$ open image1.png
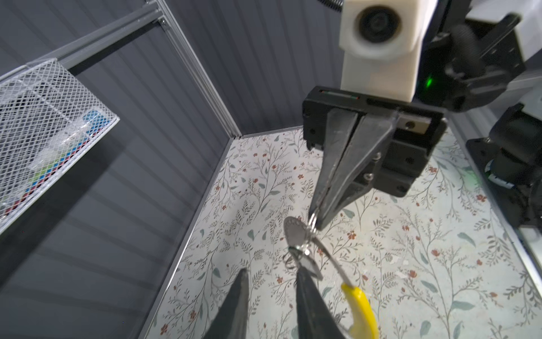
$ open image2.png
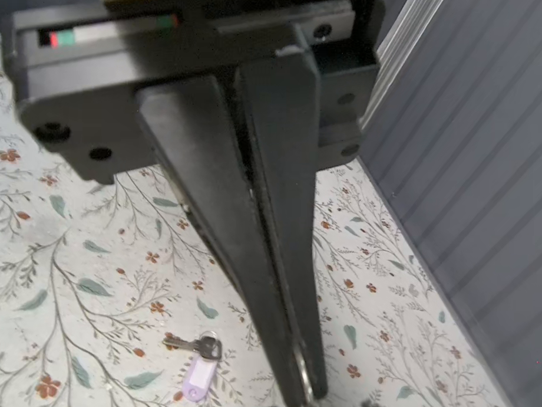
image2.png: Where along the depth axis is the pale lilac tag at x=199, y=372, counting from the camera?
Approx. 0.368 meters.
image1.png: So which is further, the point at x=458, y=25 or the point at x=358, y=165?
The point at x=458, y=25.
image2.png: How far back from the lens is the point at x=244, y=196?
Approx. 0.099 meters.
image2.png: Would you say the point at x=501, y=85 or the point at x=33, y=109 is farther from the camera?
The point at x=501, y=85.
